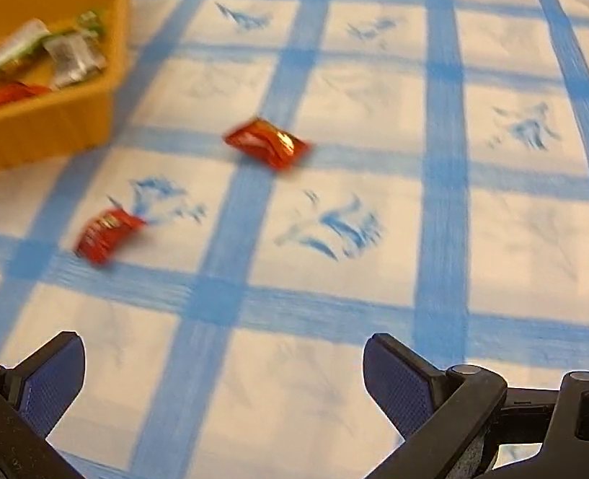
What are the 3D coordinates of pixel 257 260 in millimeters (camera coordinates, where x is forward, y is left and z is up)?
(293, 20, -12)

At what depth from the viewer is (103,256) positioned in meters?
0.288

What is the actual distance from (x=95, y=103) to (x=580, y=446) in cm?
32.1

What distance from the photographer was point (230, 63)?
0.410 meters

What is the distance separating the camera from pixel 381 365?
12.5 centimetres

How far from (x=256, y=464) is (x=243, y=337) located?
2.58 inches

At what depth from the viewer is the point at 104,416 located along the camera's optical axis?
0.785 ft

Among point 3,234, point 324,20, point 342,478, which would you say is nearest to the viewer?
point 342,478

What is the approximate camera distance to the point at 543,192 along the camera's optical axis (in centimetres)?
31.2

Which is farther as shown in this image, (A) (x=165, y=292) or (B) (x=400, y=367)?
(A) (x=165, y=292)

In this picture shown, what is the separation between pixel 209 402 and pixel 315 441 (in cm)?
5.3

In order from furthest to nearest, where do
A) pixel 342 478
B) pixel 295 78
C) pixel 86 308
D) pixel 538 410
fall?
pixel 295 78 → pixel 86 308 → pixel 342 478 → pixel 538 410

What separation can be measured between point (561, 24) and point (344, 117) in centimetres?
25.5

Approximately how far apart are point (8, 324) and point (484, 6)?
47.0cm

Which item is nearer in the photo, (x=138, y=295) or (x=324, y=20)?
(x=138, y=295)

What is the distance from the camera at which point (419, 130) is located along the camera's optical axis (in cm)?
35.1

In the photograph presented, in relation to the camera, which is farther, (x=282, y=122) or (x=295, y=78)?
(x=295, y=78)

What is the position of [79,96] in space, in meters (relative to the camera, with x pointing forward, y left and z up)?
(0.290, 0.125, 0.084)

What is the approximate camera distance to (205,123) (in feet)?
1.197

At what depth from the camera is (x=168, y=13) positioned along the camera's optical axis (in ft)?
1.538

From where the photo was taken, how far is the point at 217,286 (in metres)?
0.284

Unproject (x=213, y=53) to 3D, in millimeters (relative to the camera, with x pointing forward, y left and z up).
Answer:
(421, 64, 153)

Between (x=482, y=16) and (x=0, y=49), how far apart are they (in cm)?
44.0
